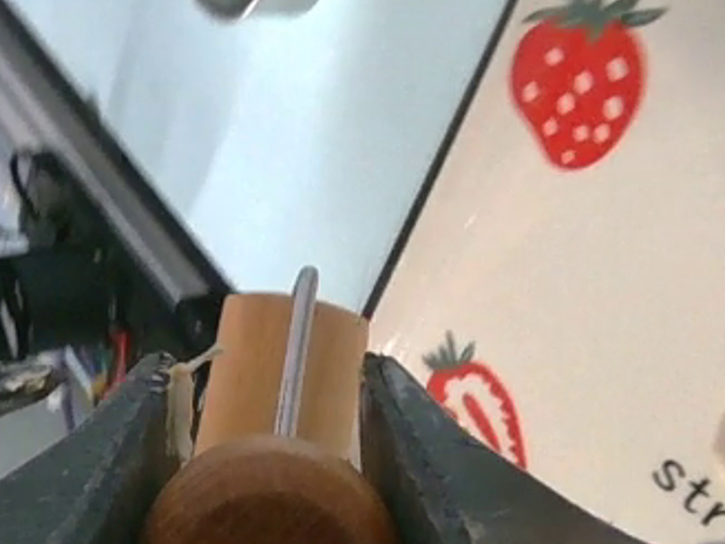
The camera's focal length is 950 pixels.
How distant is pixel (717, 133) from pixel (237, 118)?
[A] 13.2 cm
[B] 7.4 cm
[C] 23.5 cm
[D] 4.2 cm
[C]
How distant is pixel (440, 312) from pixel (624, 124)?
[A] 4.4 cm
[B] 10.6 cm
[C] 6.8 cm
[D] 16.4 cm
[B]
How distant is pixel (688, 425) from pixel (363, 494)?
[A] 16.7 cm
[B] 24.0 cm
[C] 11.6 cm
[B]
